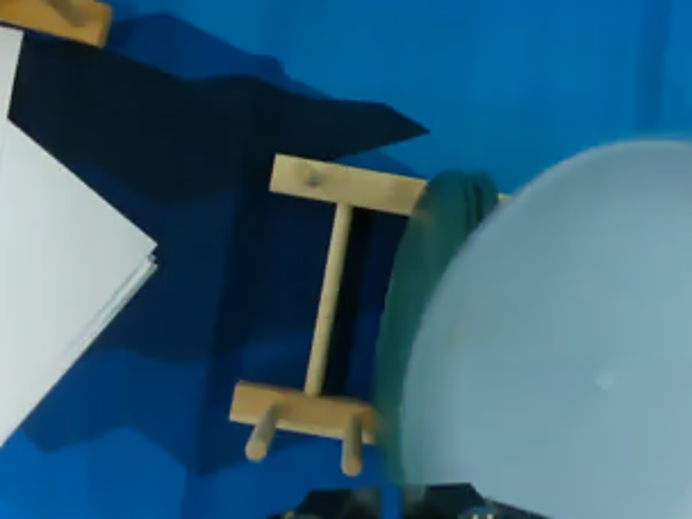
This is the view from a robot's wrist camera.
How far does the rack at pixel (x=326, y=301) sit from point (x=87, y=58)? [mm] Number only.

176

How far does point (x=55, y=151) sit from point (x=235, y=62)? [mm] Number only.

103

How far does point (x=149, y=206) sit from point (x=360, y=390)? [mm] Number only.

147

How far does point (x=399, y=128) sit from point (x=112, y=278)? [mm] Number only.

168

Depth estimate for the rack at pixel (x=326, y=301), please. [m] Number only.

0.541

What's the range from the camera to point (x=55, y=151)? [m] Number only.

0.539

